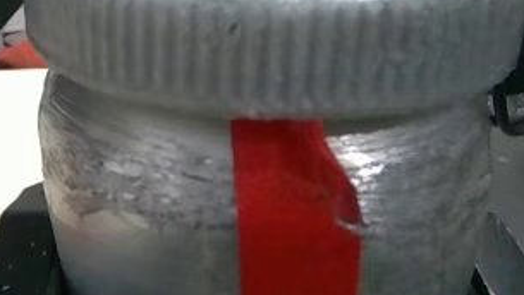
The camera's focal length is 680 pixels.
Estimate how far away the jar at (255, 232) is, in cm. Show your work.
Physical size ≈ 4.0 cm
Opposite edges: (54, 232), (476, 232)
Apparent size = 476 - 54 = 422 px
Depth = focal length · physical size / apparent size = 680 · 4.0 / 422 = 6.4 cm
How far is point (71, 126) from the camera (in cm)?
6.1
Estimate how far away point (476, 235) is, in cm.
6.4
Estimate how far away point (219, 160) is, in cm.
5.5
